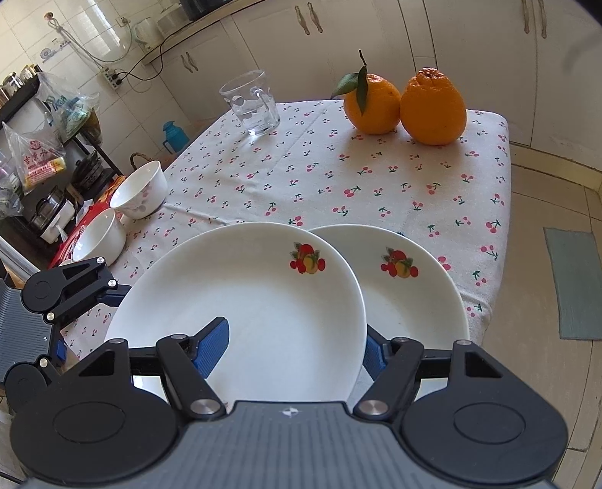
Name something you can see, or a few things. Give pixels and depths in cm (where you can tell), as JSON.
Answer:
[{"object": "oranges", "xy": [403, 103], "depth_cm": 27.9}, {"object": "table", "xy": [376, 180], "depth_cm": 29.3}, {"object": "glass mug", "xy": [254, 107]}]

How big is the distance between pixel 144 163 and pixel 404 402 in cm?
194.4

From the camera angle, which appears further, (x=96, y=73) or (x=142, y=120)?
(x=142, y=120)

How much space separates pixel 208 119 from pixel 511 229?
1.808m

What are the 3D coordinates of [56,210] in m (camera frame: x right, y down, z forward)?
(-1.156, -0.182, 0.978)

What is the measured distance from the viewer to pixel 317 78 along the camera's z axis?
43.61 inches

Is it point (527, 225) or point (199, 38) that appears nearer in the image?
point (527, 225)

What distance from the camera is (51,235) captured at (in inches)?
38.24

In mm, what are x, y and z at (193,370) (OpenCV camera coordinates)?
(-29, 34, 68)

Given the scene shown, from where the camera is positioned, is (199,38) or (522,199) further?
(199,38)

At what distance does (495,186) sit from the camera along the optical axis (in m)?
0.234

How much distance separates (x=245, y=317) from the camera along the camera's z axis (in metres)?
0.170

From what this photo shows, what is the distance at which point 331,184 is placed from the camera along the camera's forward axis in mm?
312

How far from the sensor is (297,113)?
0.452 meters

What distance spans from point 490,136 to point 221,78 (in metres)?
1.494

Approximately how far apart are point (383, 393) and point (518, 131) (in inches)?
45.71

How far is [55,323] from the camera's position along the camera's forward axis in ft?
0.488

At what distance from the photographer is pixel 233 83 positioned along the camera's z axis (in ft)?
1.374
